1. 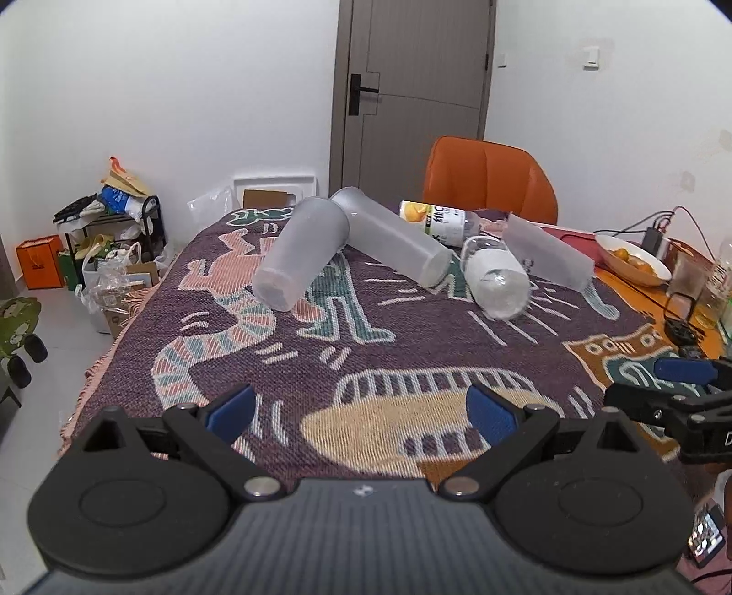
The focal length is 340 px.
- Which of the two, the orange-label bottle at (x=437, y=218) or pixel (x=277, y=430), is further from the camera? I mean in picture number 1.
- The orange-label bottle at (x=437, y=218)
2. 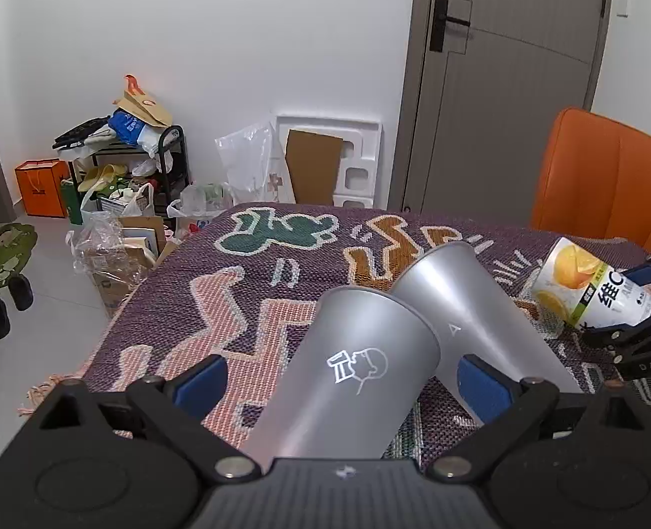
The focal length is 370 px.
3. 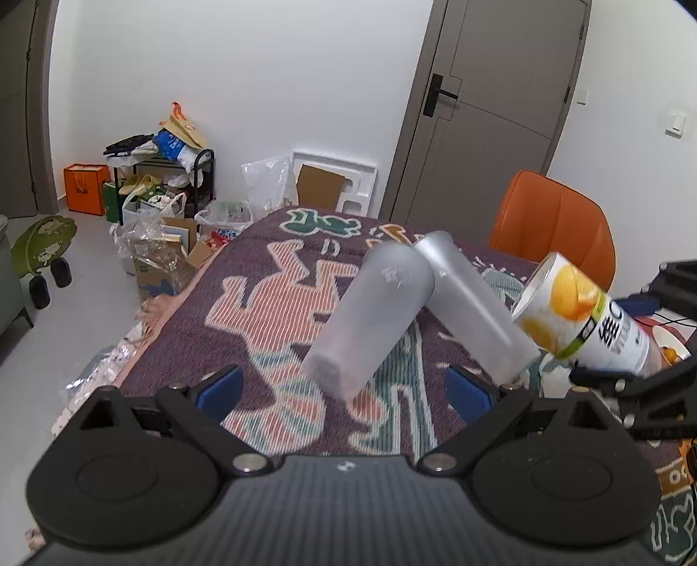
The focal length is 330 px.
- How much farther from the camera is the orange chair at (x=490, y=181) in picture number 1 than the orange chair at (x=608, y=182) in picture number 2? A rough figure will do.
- 355 millimeters
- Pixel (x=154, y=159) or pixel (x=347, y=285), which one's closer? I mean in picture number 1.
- Pixel (x=347, y=285)
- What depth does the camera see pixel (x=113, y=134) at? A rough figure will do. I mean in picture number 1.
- 1318 millimeters
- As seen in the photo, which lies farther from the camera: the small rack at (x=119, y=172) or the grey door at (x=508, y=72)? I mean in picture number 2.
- The small rack
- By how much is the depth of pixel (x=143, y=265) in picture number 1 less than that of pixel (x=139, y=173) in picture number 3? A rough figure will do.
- 433 millimeters
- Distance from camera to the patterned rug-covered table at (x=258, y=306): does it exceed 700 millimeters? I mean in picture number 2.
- Nope
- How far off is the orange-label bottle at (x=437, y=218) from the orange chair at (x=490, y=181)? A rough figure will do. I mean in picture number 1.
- 571 millimeters
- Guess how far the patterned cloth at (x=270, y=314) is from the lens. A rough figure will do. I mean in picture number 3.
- 314 millimeters
